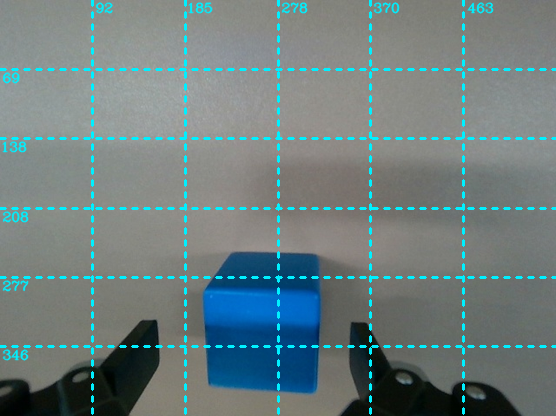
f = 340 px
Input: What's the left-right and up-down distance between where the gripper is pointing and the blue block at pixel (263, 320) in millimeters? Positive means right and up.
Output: (4, 17)
